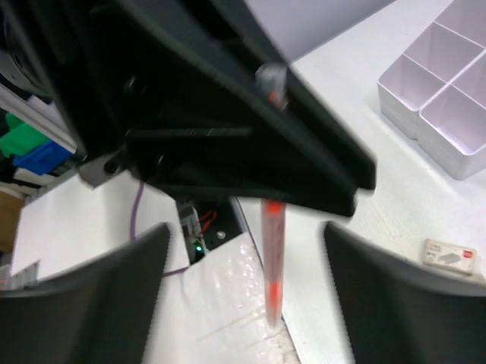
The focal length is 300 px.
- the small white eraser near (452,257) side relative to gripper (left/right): Right
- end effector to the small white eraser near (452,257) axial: 8.5 cm
